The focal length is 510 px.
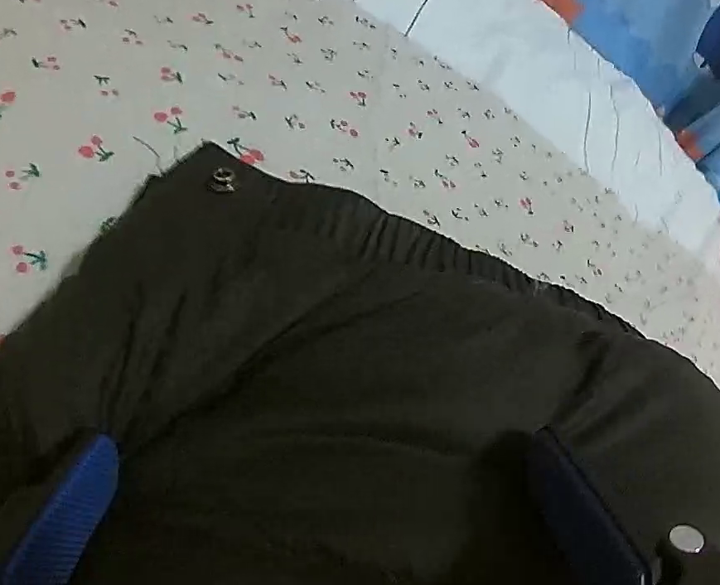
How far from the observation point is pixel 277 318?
154mm

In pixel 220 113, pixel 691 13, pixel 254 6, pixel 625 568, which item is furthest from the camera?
pixel 691 13

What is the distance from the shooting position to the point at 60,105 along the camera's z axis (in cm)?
16.8

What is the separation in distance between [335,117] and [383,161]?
0.038m

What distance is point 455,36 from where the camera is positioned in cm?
45.8

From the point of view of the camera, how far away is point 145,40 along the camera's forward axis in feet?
0.723

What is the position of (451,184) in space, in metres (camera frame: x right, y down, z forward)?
(0.058, -0.068, 0.317)

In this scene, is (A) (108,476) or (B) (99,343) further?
(B) (99,343)

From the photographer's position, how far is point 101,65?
193mm

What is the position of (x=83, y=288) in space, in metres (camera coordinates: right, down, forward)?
(-0.080, -0.001, 0.132)

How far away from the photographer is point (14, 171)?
14.4cm

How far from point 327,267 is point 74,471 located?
104 millimetres

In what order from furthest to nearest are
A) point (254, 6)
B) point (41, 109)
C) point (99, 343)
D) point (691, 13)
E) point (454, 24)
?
point (691, 13), point (454, 24), point (254, 6), point (41, 109), point (99, 343)

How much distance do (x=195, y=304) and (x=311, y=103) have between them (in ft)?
0.563

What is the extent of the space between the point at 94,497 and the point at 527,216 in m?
0.332

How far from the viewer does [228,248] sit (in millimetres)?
160

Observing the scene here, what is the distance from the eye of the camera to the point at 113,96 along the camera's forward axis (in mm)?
189

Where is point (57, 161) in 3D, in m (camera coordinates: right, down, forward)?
(-0.108, -0.048, 0.157)

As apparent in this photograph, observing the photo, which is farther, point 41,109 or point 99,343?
point 41,109

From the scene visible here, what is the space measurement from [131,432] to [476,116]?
1.204 feet

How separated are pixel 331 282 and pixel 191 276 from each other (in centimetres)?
4.5

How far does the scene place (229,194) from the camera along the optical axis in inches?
6.84
